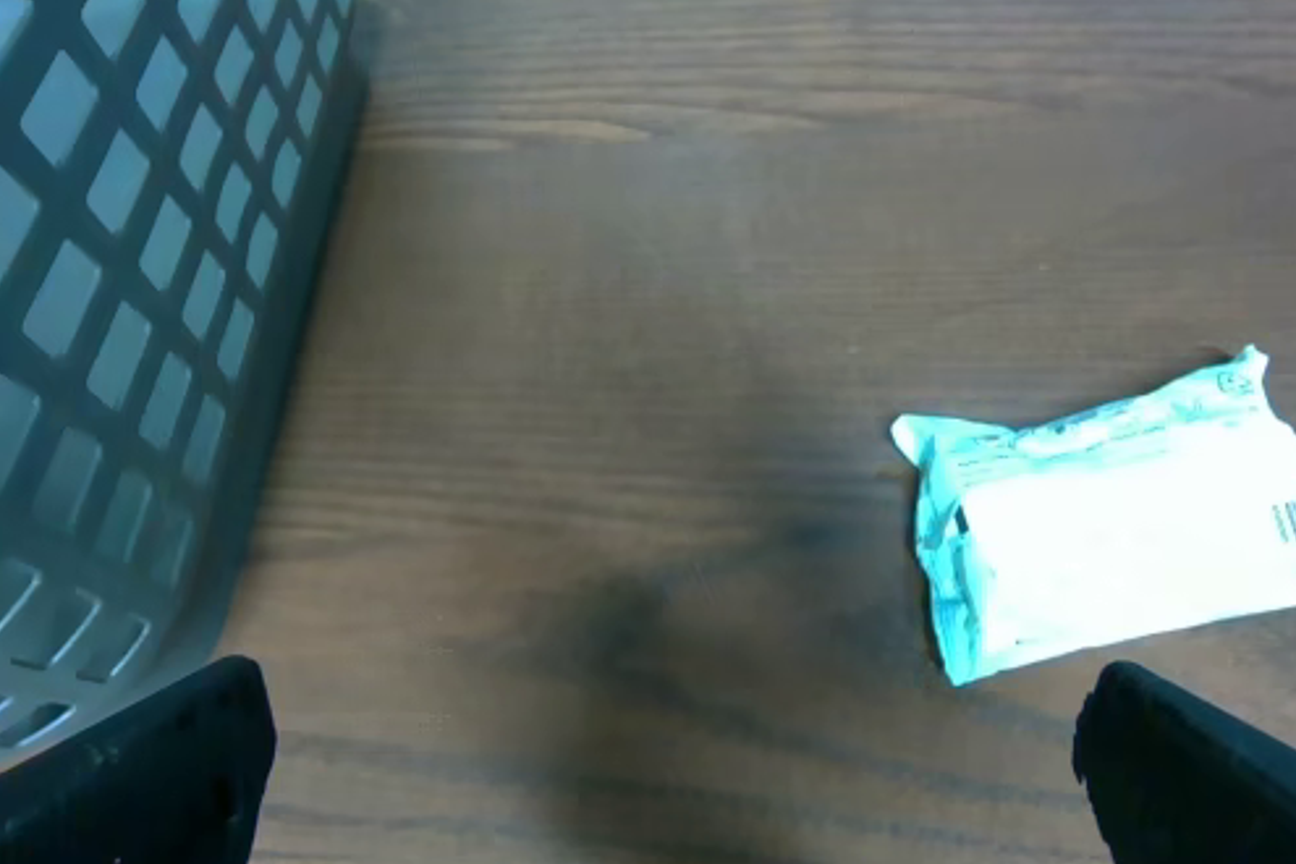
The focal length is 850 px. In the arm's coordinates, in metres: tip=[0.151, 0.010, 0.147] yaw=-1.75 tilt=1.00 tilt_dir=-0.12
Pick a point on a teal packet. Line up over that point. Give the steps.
Teal packet: at (1134, 511)
Going straight down, the gripper lands at: (723, 831)
Error right in the picture ≈ 0.120 m
Error up in the picture ≈ 0.079 m
Picture right, in the arm's axes = (cos(yaw), sin(yaw)) = (cos(-1.75), sin(-1.75)) = (-0.178, -0.984)
Picture up, in the arm's axes = (-sin(yaw), cos(yaw)) = (0.984, -0.178)
Move = error right · picture right + error up · picture up = 0.120 · (-0.178, -0.984) + 0.079 · (0.984, -0.178) = (0.056, -0.132) m
Target = tip + move = (0.151, 0.010) + (0.056, -0.132) = (0.207, -0.122) m
Length of the move = √(0.056² + (-0.132)²) = 0.143 m
Lined up before moving (within 0.02 m)? 0.143 ≥ 0.02, so no
